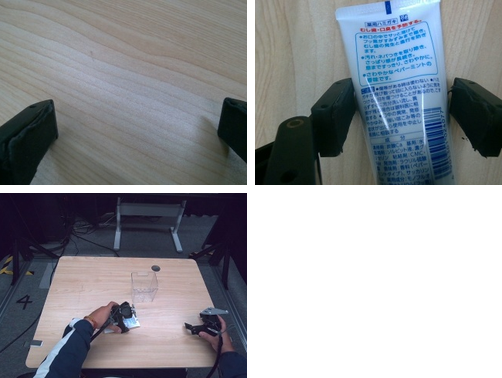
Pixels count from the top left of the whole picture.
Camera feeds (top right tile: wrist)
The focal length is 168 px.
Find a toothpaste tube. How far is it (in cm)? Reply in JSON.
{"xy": [401, 96], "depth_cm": 8.3}
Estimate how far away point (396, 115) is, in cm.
8.3
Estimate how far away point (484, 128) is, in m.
0.068
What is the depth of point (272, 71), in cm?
10.9
